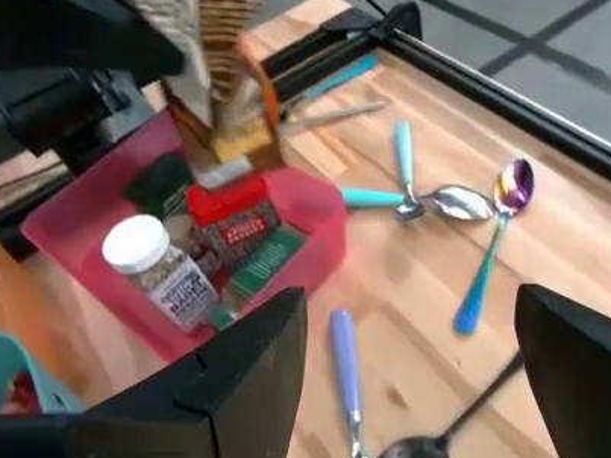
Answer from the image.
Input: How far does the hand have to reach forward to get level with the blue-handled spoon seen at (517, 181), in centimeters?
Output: About 34.1 cm.
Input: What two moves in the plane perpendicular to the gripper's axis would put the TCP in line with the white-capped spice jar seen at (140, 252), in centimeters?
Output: Left by 17.4 cm; down by 8.0 cm.
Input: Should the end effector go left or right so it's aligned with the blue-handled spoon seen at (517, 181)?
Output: Right.
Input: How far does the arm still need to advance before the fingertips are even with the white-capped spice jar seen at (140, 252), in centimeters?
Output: About 22.0 cm.
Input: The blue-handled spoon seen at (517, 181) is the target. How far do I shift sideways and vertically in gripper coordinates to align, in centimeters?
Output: Right by 12.0 cm; down by 6.2 cm.
